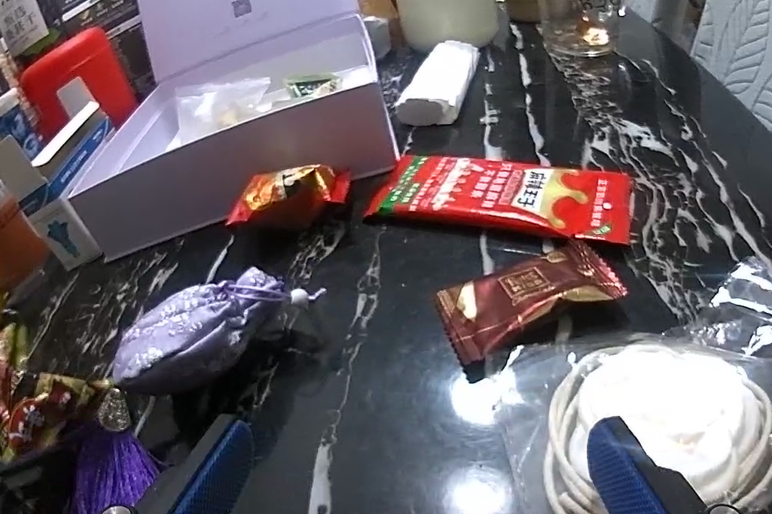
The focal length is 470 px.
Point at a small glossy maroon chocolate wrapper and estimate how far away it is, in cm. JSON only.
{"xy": [482, 313], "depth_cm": 18.0}
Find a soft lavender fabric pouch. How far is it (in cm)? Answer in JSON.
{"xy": [197, 333], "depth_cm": 15.7}
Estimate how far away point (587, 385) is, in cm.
14.3
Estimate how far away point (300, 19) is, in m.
0.389
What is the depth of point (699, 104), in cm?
28.1
